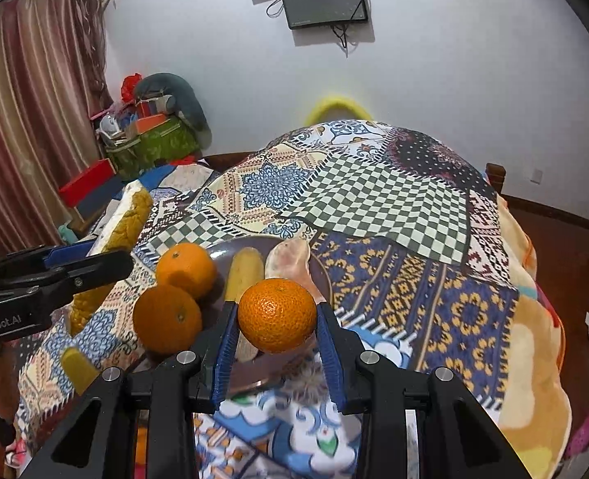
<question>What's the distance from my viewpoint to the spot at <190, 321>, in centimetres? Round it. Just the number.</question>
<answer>19</answer>
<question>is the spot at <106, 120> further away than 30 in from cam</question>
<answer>Yes</answer>
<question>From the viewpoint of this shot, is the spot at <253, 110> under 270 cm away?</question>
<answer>Yes</answer>
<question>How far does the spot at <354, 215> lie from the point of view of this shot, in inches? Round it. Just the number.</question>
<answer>14</answer>
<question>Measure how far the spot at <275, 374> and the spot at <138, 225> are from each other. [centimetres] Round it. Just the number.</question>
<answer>14</answer>
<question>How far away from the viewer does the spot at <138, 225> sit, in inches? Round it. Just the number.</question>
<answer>5</answer>
